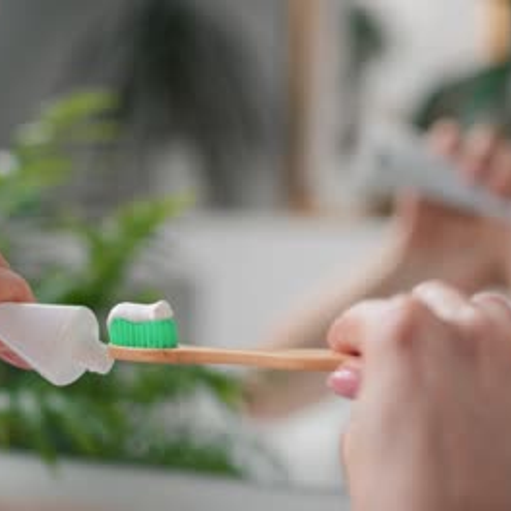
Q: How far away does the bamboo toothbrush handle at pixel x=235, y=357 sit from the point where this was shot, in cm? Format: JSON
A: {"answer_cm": 72.4}
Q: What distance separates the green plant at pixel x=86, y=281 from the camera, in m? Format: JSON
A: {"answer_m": 1.408}
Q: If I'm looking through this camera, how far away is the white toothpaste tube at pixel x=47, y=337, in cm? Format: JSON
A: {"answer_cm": 72.1}
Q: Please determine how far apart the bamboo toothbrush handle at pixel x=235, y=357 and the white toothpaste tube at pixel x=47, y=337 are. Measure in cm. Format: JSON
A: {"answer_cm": 7.5}
